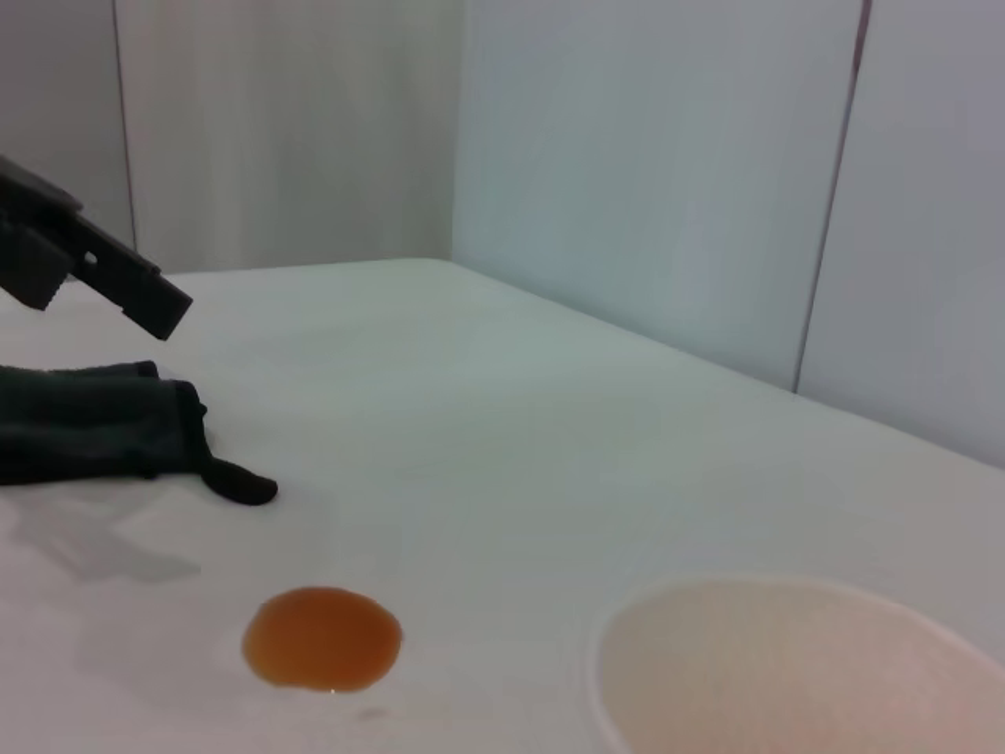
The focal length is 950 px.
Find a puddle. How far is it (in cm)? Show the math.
Location: (321, 638)
Edge pixels: (242, 640), (401, 640)
Size in the image = 401 - 242 = 159 px
Physical size ≈ 4.7 cm
Distance = focal length · physical size / size in the image = 950 · 4.7 / 159 = 28.1 cm
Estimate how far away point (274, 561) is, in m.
0.333
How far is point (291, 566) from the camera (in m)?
0.330
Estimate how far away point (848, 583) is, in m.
0.348
